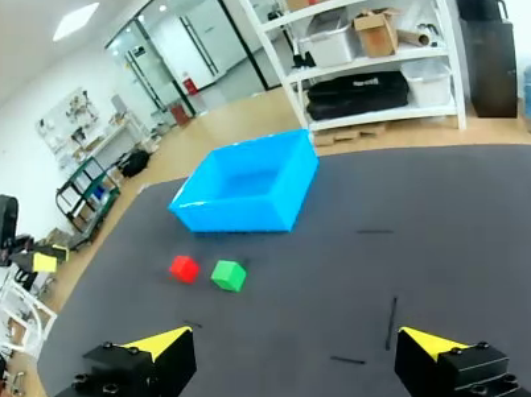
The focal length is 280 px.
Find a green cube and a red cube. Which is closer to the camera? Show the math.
Green cube: at (230, 277), depth: about 35.3 cm
Red cube: at (185, 268), depth: about 40.7 cm
Depths: 35.3 < 40.7
Answer: green cube
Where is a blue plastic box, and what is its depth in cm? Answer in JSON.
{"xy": [250, 185], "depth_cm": 52.8}
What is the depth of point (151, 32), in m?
2.925
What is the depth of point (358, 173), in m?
0.432
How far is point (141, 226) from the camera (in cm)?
62.0
